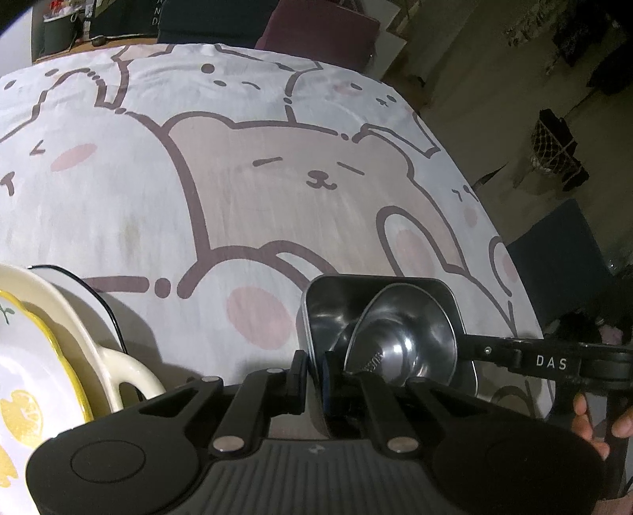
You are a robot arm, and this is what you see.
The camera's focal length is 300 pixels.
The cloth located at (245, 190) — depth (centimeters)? It's 25.3 cm away.
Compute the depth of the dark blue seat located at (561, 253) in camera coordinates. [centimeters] Approximately 82.1 cm.
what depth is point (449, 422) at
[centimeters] It's about 6.5 cm away.
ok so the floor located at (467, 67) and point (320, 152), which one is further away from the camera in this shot It would be the floor located at (467, 67).
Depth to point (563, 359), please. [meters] Point (563, 359) sits about 0.117 m away.
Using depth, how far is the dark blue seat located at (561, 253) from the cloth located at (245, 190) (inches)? Around 44.9 in, point to point.
